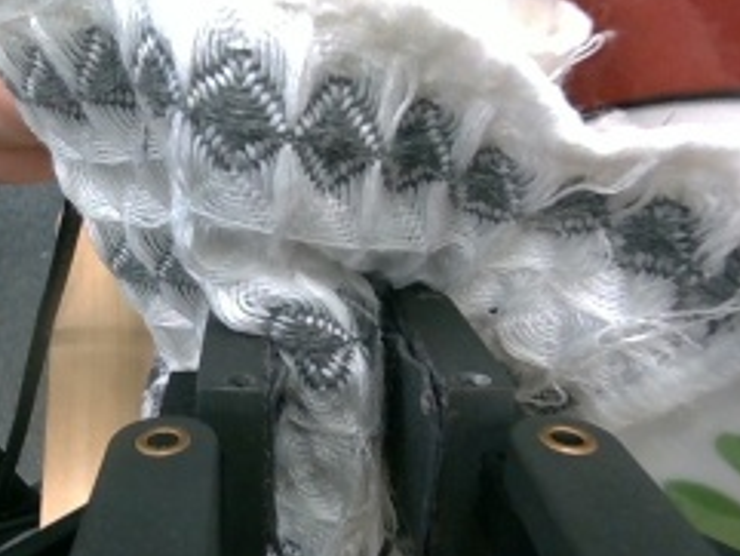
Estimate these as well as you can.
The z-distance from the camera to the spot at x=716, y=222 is 10 centimetres.
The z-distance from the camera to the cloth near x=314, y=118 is 8 centimetres.
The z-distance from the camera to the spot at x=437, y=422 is 8 centimetres.
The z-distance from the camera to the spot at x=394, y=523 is 10 centimetres.
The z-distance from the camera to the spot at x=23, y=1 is 8 centimetres.
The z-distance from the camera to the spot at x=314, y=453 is 9 centimetres.
